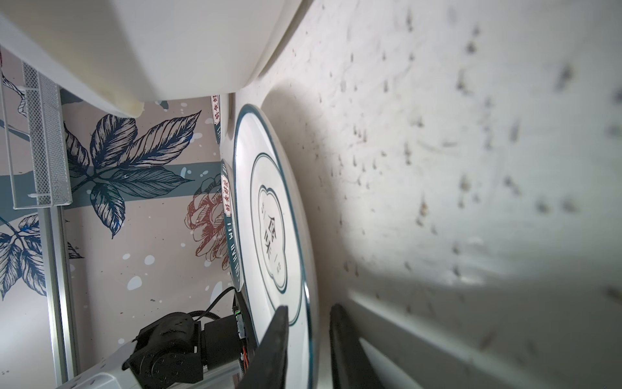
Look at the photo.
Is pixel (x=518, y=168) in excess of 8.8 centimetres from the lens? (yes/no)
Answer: No
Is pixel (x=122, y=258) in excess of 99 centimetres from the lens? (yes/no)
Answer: No
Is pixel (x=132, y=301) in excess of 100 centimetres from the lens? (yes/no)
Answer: No
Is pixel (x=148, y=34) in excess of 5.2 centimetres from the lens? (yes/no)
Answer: Yes
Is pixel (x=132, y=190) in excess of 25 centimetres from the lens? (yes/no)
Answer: Yes
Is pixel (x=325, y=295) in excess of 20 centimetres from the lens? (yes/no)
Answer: No
